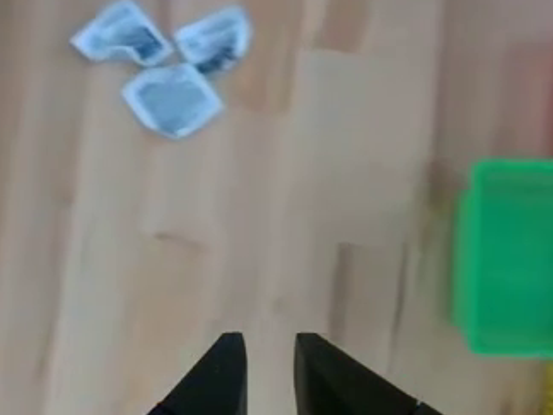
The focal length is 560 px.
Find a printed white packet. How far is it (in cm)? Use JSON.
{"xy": [210, 40], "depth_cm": 36.7}
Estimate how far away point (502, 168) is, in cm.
32.1
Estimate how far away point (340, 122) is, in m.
0.37
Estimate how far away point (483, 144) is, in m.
0.37
